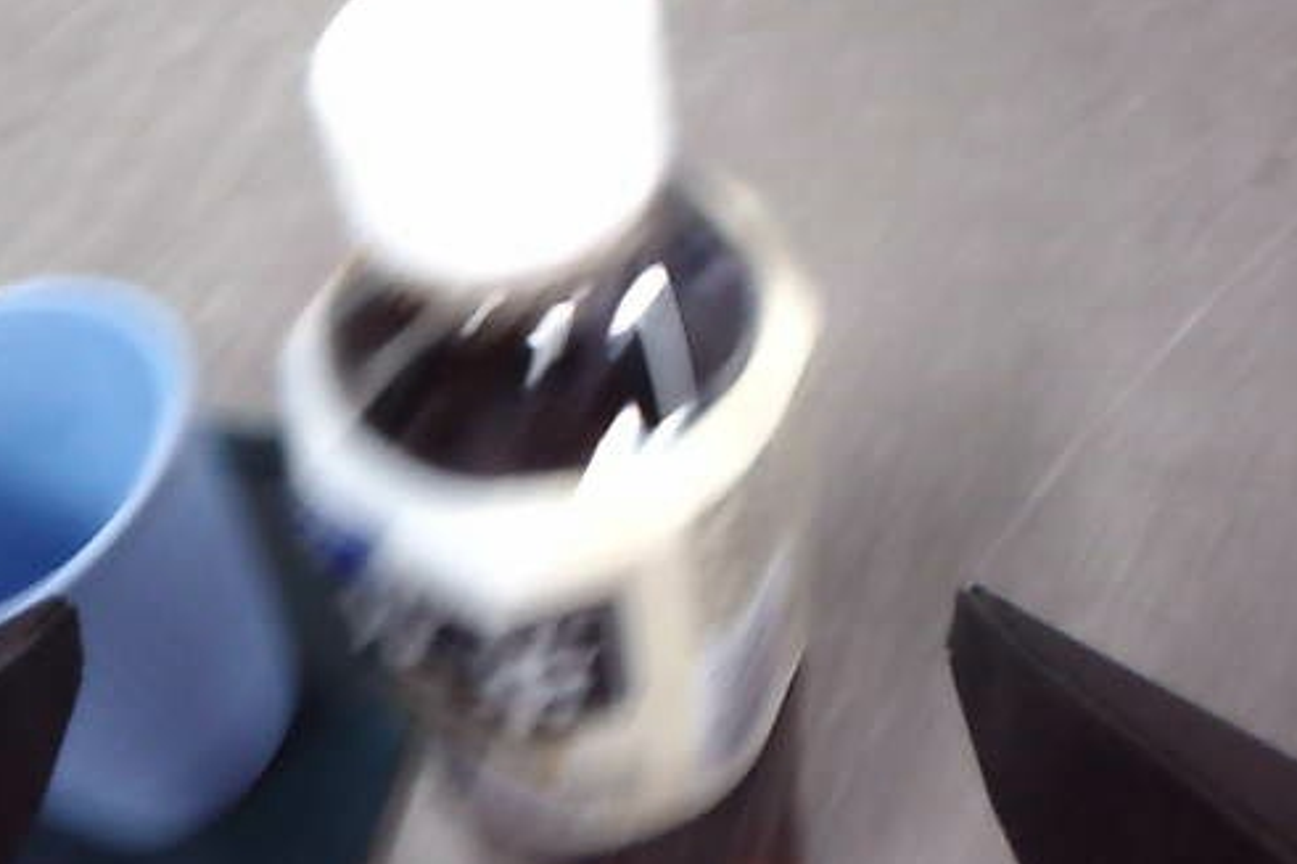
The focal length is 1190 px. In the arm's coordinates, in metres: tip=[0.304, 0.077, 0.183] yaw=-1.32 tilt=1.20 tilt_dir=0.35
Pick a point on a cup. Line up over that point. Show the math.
Cup: at (3, 461)
Where the gripper would land: (524, 630)
Gap right in the picture ≈ -0.132 m
Gap up in the picture ≈ 0.105 m
Picture right, in the arm's axes = (cos(yaw), sin(yaw)) = (cos(-1.32), sin(-1.32)) = (0.248, -0.969)
Picture up, in the arm's axes = (-sin(yaw), cos(yaw)) = (0.969, 0.248)
Move = gap right * picture right + gap up * picture up = -0.132 * (0.248, -0.969) + 0.105 * (0.969, 0.248) = (0.069, 0.154) m
Target = tip + move = (0.304, 0.077) + (0.069, 0.154) = (0.373, 0.231) m
Length of the move = sqrt(0.069^2 + 0.154^2) = 0.169 m
Lined up to begin with (within 0.02 m)? 0.169 >= 0.02, so no
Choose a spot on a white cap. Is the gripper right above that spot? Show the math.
White cap: at (490, 83)
Where the gripper would land: (524, 630)
Gap right in the picture ≈ 0.007 m (measured in the arm's xy plane; from this camera angle, the point appears left of the landing spot)
Gap up in the picture ≈ 0.024 m
Picture right, in the arm's axes = (cos(yaw), sin(yaw)) = (cos(-1.32), sin(-1.32)) = (0.248, -0.969)
Picture up, in the arm's axes = (-sin(yaw), cos(yaw)) = (0.969, 0.248)
Move = gap right * picture right + gap up * picture up = 0.007 * (0.248, -0.969) + 0.024 * (0.969, 0.248) = (0.025, -0.001) m
Target = tip + move = (0.304, 0.077) + (0.025, -0.001) = (0.329, 0.076) m
Length of the move = sqrt(0.025^2 + (-0.001)^2) = 0.025 m
Lined up (within 0.02 m)? 0.025 >= 0.02, so no
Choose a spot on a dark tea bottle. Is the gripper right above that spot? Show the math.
Dark tea bottle: at (542, 373)
Where the gripper would land: (524, 630)
Gap right in the picture ≈ 0.007 m
Gap up in the picture ≈ 0.014 m
Picture right, in the arm's axes = (cos(yaw), sin(yaw)) = (cos(-1.32), sin(-1.32)) = (0.248, -0.969)
Picture up, in the arm's axes = (-sin(yaw), cos(yaw)) = (0.969, 0.248)
Move = gap right * picture right + gap up * picture up = 0.007 * (0.248, -0.969) + 0.014 * (0.969, 0.248) = (0.015, -0.003) m
Target = tip + move = (0.304, 0.077) + (0.015, -0.003) = (0.319, 0.074) m
Length of the move = sqrt(0.015^2 + (-0.003)^2) = 0.015 m
Lined up (within 0.02 m)? 0.015 < 0.02, so yes
